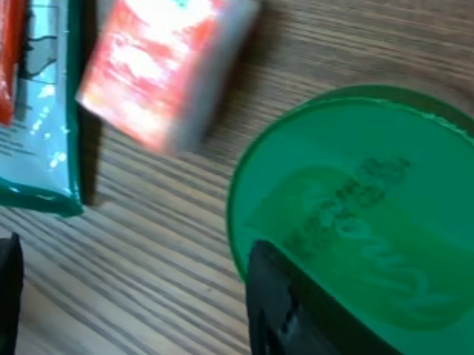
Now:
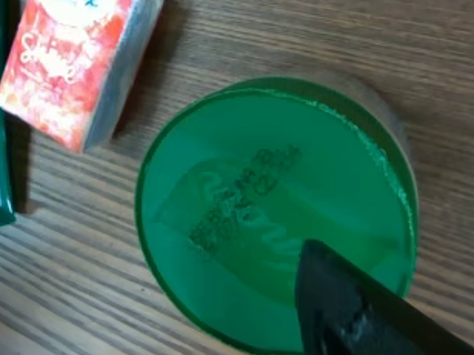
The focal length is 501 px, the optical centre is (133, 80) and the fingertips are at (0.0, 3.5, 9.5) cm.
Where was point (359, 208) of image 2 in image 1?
out of view
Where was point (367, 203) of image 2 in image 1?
out of view
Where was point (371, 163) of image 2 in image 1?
out of view
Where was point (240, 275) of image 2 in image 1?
[337, 288]
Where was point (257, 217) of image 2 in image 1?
[359, 229]
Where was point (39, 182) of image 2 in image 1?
[107, 175]
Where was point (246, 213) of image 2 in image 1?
[346, 225]
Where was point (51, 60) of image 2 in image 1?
[138, 61]
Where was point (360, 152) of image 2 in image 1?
out of view
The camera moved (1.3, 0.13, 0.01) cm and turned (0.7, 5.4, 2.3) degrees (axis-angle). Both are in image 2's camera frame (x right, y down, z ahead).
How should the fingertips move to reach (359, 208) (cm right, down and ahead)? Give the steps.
Match in image 1: out of view, so can't triangulate
Depth by eye ≈ 10.7 cm
Right of the camera = (x − centre x) × depth / focal length = (359 − 133) × 10.7 / 501 = 4.8 cm
Down from the camera = (y − centre y) × depth / focal length = (208 − 80) × 10.7 / 501 = 2.7 cm
From the fingertips = (right, down, depth) − fingertips = (4.8, 2.7, 10.7) − (0.0, 3.5, 9.5) = (4.8, -0.8, 1.2) cm
Is that point where the fingertips would close? maybe
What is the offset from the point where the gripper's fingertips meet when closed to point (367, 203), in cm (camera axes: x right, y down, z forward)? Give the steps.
Match in image 1: out of view, so can't triangulate
Depth by eye ≈ 10.6 cm
Right of the camera = (x − centre x) × depth / focal length = (367 − 133) × 10.6 / 501 = 5.0 cm
Down from the camera = (y − centre y) × depth / focal length = (203 − 80) × 10.6 / 501 = 2.6 cm
From the fingertips = (right, down, depth) − fingertips = (5.0, 2.6, 10.6) − (0.0, 3.5, 9.5) = (5.0, -0.9, 1.1) cm
Is that point where the fingertips would close? maybe
